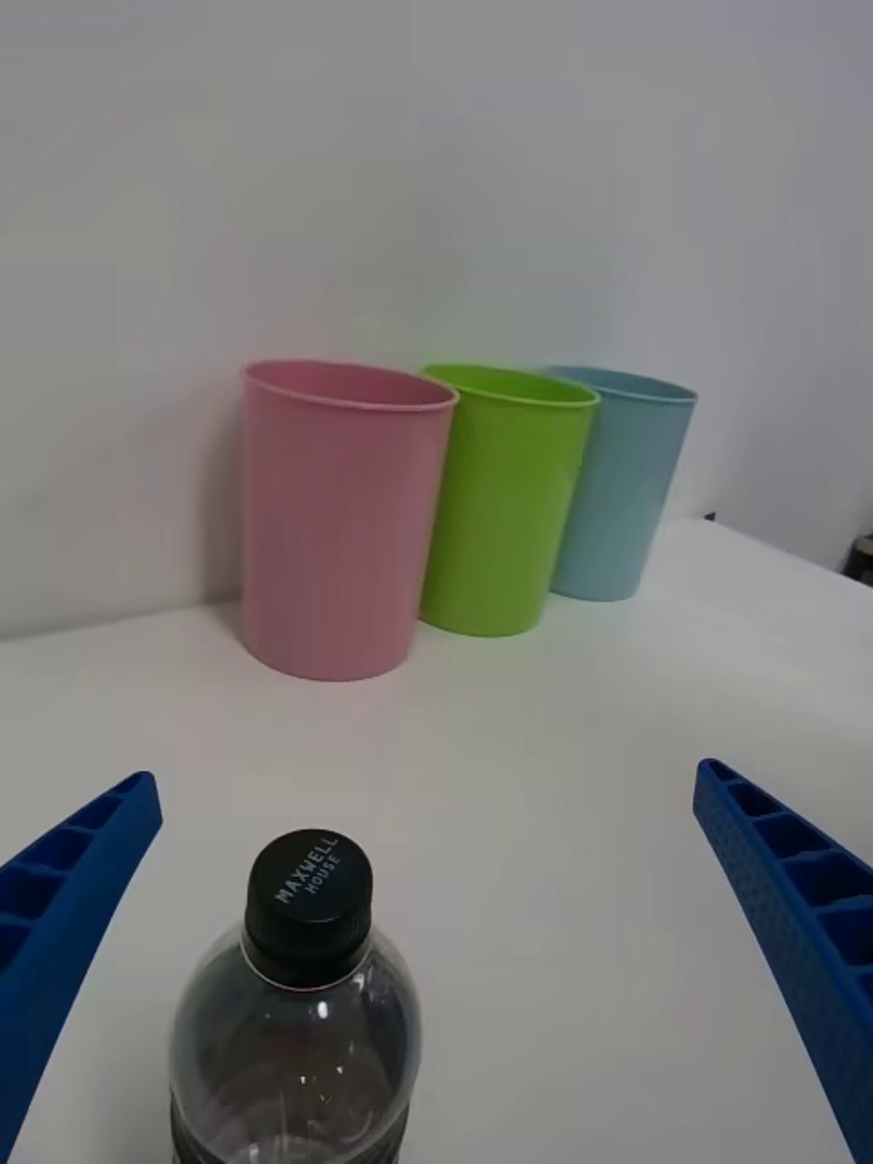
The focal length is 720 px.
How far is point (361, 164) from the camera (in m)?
0.570
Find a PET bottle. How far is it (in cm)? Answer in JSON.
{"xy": [297, 1019], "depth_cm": 17.2}
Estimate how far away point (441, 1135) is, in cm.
28.2
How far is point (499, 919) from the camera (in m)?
0.378
